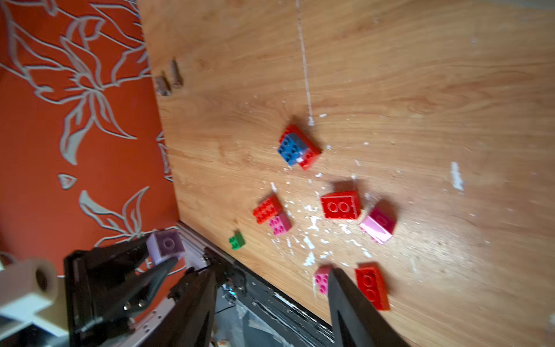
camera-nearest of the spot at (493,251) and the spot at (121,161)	the spot at (493,251)
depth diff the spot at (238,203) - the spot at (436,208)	25.4 centimetres
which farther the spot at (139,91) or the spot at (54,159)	the spot at (139,91)
